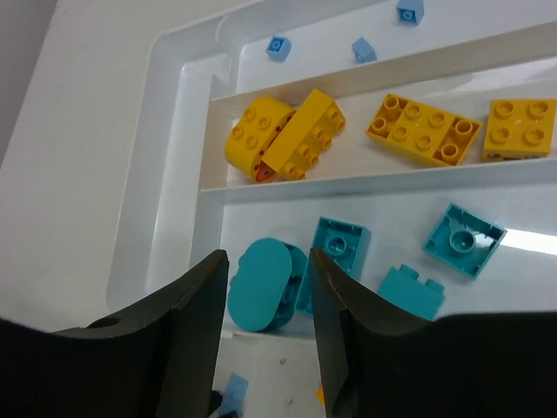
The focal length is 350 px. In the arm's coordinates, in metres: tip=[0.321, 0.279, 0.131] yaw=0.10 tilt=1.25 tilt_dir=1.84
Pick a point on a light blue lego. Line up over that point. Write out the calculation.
Light blue lego: at (463, 239)
Spot straight below the gripper: (344, 282)
Gap right in the image ≈ 0.077 m
Gap up in the image ≈ 0.015 m
Image right, in the arm's axes = (cos(yaw), sin(yaw)) = (cos(0.10), sin(0.10)) = (0.995, 0.100)
Image up, in the arm's axes = (-sin(yaw), cos(yaw)) = (-0.100, 0.995)
Move = gap right · image right + gap up · image up = 0.077 · (0.995, 0.100) + 0.015 · (-0.100, 0.995) = (0.075, 0.023) m
Target = tip + move = (0.321, 0.279) + (0.075, 0.023) = (0.396, 0.302) m
Distance to move = √(0.075² + 0.023²) = 0.078 m
Lined up before the move (within 0.02 m)? 0.078 ≥ 0.02, so no
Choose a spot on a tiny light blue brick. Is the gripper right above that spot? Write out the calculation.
Tiny light blue brick: at (411, 12)
Spot straight below the gripper: (344, 282)
Gap right in the image ≈ 0.073 m
Gap up in the image ≈ 0.185 m
Image right, in the arm's axes = (cos(yaw), sin(yaw)) = (cos(0.10), sin(0.10)) = (0.995, 0.100)
Image up, in the arm's axes = (-sin(yaw), cos(yaw)) = (-0.100, 0.995)
Move = gap right · image right + gap up · image up = 0.073 · (0.995, 0.100) + 0.185 · (-0.100, 0.995) = (0.054, 0.191) m
Target = tip + move = (0.321, 0.279) + (0.054, 0.191) = (0.375, 0.470) m
Distance to move = √(0.054² + 0.191²) = 0.198 m
Lined up (within 0.02 m)? 0.198 ≥ 0.02, so no
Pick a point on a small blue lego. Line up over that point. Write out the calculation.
Small blue lego: at (279, 47)
Spot straight below the gripper: (344, 282)
Gap right in the image ≈ -0.034 m
Gap up in the image ≈ 0.200 m
Image right, in the arm's axes = (cos(yaw), sin(yaw)) = (cos(0.10), sin(0.10)) = (0.995, 0.100)
Image up, in the arm's axes = (-sin(yaw), cos(yaw)) = (-0.100, 0.995)
Move = gap right · image right + gap up · image up = -0.034 · (0.995, 0.100) + 0.200 · (-0.100, 0.995) = (-0.054, 0.196) m
Target = tip + move = (0.321, 0.279) + (-0.054, 0.196) = (0.267, 0.475) m
Distance to move = √((-0.054)² + 0.196²) = 0.203 m
Lined up before the move (within 0.02 m)? 0.203 ≥ 0.02, so no
